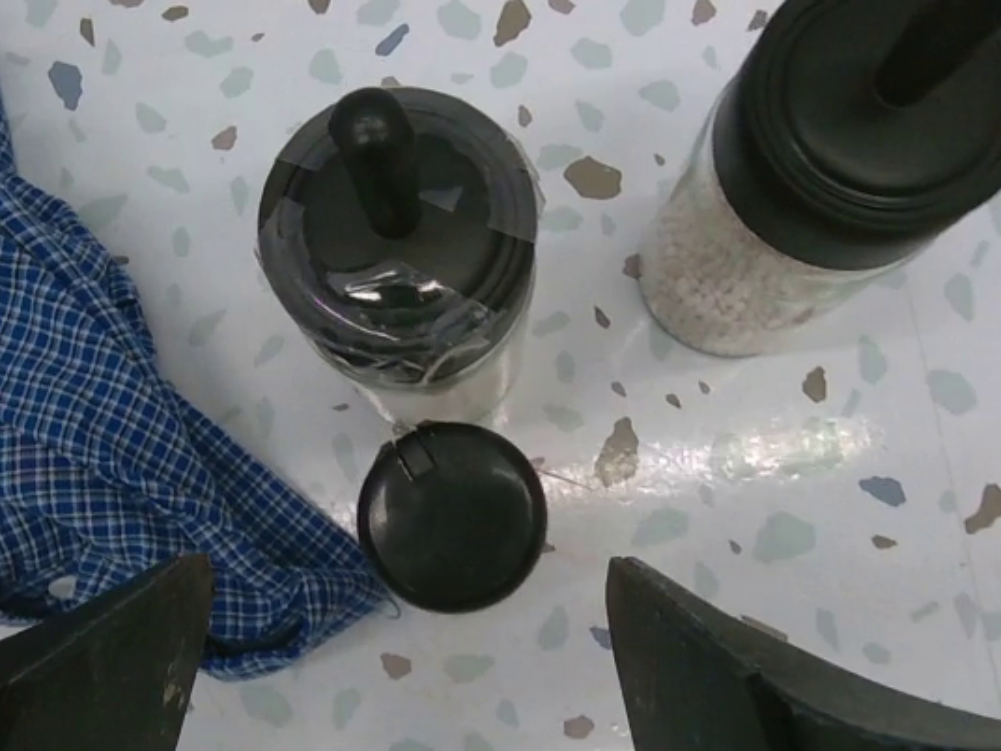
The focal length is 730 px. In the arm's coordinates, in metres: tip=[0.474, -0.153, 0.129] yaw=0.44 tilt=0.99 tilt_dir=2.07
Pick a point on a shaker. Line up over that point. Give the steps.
Shaker: pixel (873, 120)
Where the gripper would land: (409, 574)
Error right in the image ≈ 0.097 m
Error up in the image ≈ 0.094 m
Image right, in the arm's axes = (cos(yaw), sin(yaw)) = (cos(0.44), sin(0.44)) = (0.905, 0.426)
Image up, in the arm's axes = (-sin(yaw), cos(yaw)) = (-0.426, 0.905)
Move = error right · image right + error up · image up = 0.097 · (0.905, 0.426) + 0.094 · (-0.426, 0.905) = (0.048, 0.126) m
New position = tip + move = (0.474, -0.153) + (0.048, 0.126) = (0.522, -0.027) m
Length of the move = √(0.048² + 0.126²) = 0.135 m
Lined up before the move (within 0.02 m)? 0.135 ≥ 0.02, so no
